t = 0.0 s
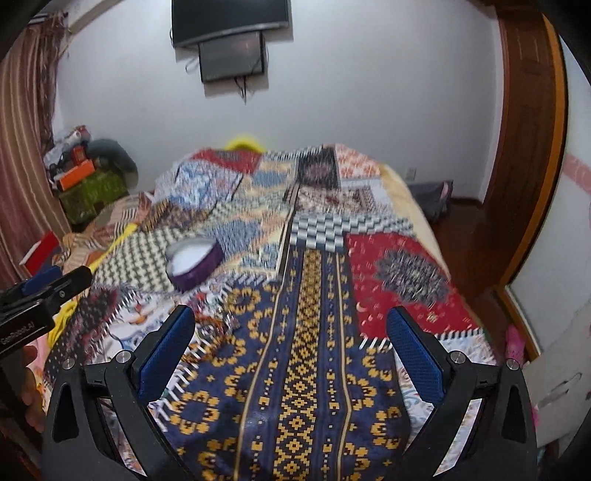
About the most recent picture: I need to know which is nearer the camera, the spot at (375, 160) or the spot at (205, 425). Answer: The spot at (205, 425)
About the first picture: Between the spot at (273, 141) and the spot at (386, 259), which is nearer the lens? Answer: The spot at (386, 259)
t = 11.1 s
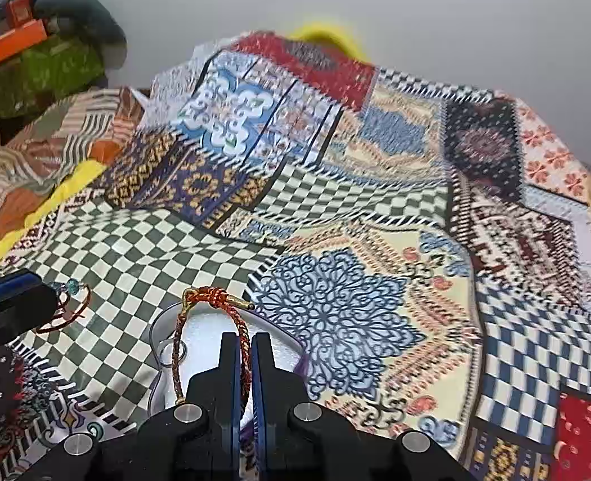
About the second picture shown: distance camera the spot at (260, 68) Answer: 48.0 centimeters
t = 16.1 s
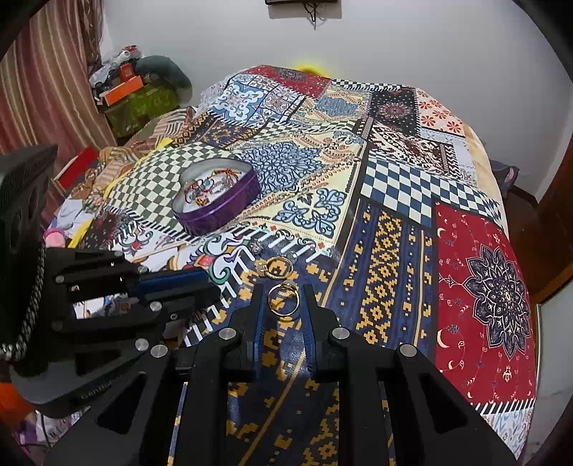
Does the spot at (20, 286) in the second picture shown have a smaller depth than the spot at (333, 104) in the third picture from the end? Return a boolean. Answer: True
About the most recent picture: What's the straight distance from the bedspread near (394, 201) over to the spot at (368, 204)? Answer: 3.2 centimeters
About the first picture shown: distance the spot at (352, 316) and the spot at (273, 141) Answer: 139.1 centimeters
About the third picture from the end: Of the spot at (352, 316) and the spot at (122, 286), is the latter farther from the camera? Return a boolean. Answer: True
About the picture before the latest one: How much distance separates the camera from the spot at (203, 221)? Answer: 33.8 centimeters
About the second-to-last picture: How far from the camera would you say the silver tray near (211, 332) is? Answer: 21.7 centimeters
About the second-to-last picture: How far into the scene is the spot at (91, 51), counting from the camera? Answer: 121.6 centimeters
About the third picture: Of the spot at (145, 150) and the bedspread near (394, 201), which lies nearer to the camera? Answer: The bedspread near (394, 201)
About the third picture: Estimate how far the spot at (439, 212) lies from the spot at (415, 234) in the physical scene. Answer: 5.4 centimeters
